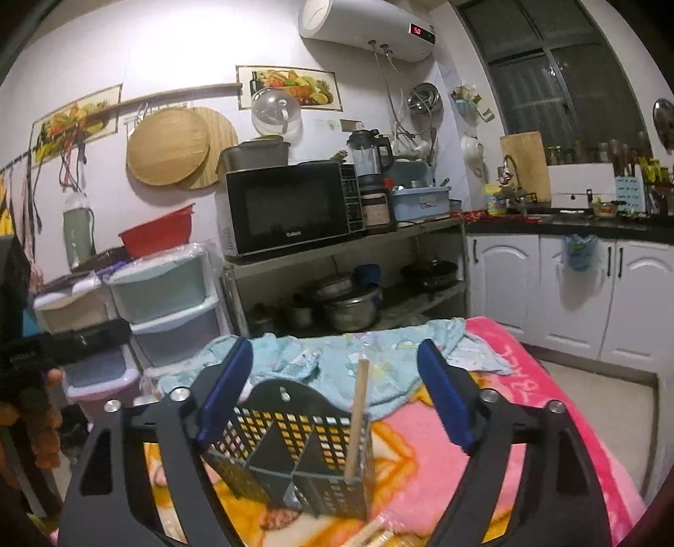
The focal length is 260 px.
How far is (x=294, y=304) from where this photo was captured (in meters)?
1.068

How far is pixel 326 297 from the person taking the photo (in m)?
0.998

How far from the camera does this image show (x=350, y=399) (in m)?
0.385

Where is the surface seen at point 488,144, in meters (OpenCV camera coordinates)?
(1.081, -0.927, 1.410)

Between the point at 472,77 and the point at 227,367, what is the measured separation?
2179 millimetres

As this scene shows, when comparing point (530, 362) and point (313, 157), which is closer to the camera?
point (530, 362)

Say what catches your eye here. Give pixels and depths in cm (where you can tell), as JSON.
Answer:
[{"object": "single chopstick", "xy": [357, 425], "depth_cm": 21.6}, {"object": "caddy", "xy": [291, 446], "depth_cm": 25.4}, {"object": "blanket", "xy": [552, 388]}]

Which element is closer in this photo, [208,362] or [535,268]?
[208,362]

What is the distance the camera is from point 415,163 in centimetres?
127.9

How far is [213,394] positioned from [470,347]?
0.524 m

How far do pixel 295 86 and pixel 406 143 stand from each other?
78.7 centimetres

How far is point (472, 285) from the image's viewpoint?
1295 millimetres

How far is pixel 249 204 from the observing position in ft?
2.345

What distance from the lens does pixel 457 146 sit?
4.514 feet

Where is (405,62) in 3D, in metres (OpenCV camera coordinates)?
(0.517, -1.568, 1.363)

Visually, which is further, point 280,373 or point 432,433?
point 280,373

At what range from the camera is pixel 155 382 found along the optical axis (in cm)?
63.0

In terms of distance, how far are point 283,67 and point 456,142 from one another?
3.734 feet
